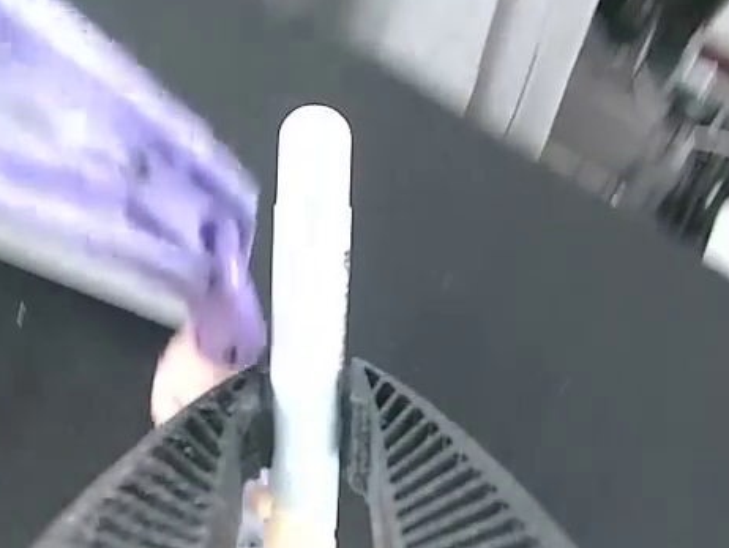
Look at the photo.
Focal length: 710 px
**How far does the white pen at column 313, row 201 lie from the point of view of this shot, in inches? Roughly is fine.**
5 inches

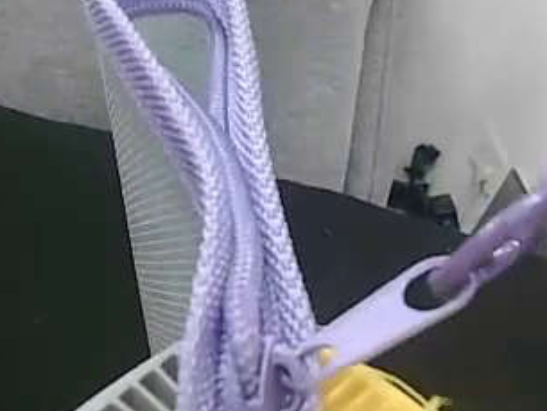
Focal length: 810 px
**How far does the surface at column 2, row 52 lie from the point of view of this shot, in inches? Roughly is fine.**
22 inches

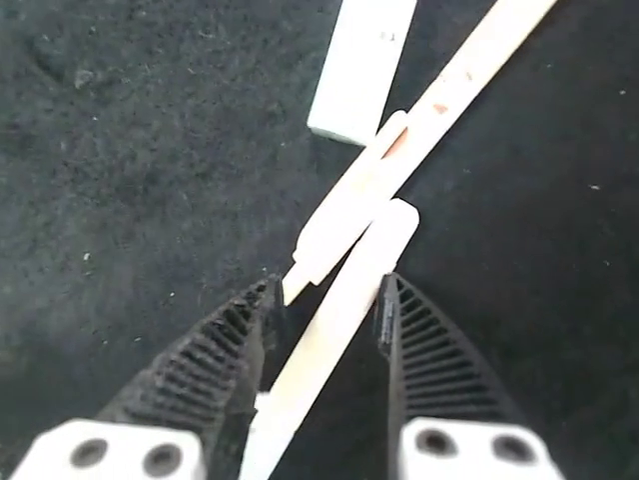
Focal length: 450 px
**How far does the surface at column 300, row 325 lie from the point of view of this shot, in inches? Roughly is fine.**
6 inches

